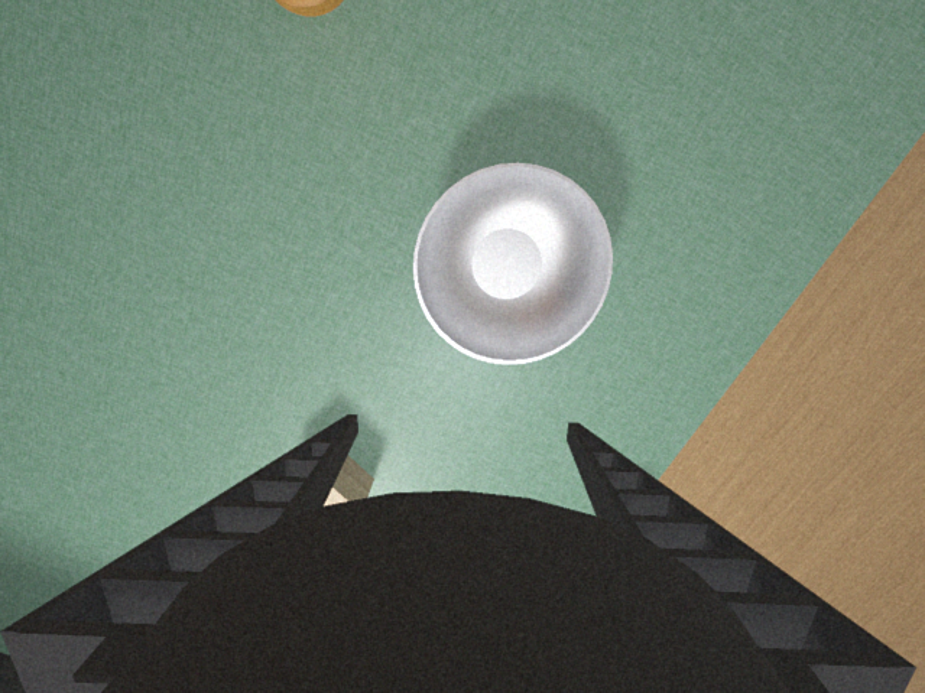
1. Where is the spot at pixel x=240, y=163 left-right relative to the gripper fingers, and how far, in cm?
22.1 centimeters left
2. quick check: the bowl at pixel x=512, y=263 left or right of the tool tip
right
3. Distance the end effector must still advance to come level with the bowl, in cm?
30.8 centimeters
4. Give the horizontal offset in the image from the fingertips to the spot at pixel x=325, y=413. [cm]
16.6 centimeters left
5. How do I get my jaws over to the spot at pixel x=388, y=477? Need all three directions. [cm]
9.7 centimeters left, 24.1 centimeters down, 31.4 centimeters forward
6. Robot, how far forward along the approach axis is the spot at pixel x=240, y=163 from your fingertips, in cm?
31.1 centimeters
